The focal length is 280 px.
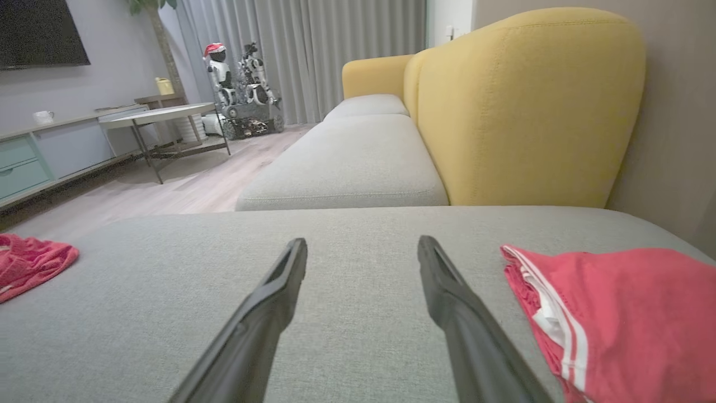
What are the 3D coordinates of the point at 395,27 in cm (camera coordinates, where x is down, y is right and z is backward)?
(-228.9, 43.2, -316.0)

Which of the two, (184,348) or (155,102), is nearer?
(184,348)

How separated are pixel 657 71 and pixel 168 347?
32.52 inches

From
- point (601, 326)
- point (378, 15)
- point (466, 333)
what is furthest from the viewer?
point (378, 15)

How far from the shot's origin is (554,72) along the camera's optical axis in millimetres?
453

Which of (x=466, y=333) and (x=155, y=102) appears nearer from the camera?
(x=466, y=333)

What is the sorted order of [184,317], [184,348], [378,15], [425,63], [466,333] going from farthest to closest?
1. [378,15]
2. [425,63]
3. [184,317]
4. [184,348]
5. [466,333]

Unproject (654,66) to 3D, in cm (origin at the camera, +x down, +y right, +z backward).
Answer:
(-27.6, 51.9, -44.8)

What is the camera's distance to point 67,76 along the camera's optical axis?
2.08 m

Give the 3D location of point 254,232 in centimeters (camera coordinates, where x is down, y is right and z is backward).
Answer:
(1.4, -16.7, -44.6)

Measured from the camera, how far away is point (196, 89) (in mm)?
3689

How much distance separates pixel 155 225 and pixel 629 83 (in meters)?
0.90

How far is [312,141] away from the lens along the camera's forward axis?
1.07 metres

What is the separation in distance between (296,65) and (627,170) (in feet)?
12.24

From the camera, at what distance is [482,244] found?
36.5 cm

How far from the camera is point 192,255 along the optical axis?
39.9cm

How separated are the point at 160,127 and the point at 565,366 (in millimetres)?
3622

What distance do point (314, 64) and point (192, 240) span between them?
11.883ft

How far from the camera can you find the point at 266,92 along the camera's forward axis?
125.95 inches

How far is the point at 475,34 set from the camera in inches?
24.75

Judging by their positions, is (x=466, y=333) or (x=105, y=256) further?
(x=105, y=256)

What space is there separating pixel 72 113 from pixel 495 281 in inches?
127.12

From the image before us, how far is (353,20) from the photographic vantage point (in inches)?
124.88
